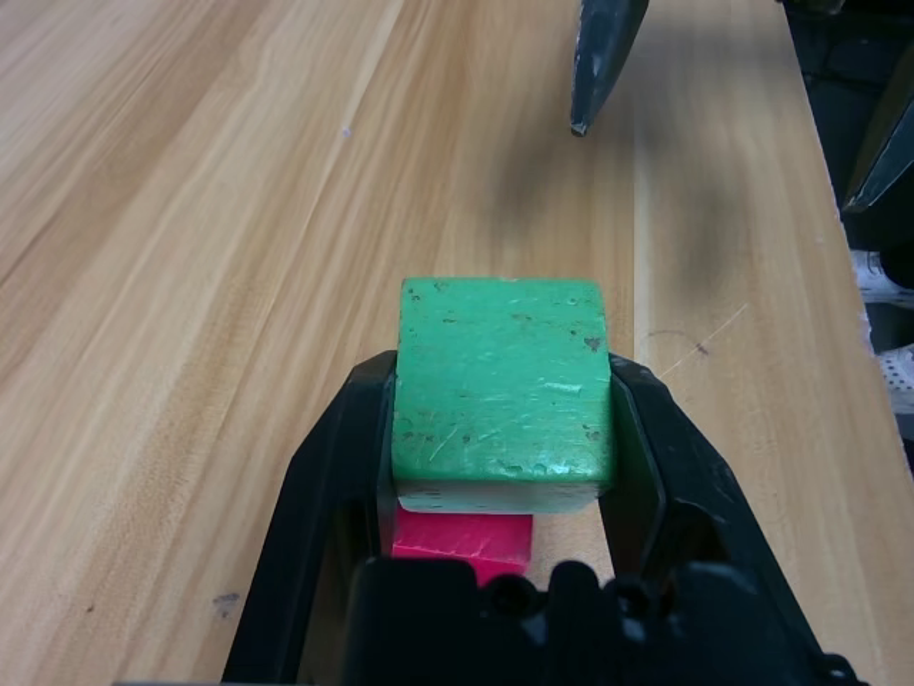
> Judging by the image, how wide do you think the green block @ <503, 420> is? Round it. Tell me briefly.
4 cm or so.
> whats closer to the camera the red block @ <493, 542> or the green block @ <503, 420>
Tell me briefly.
That would be the green block.
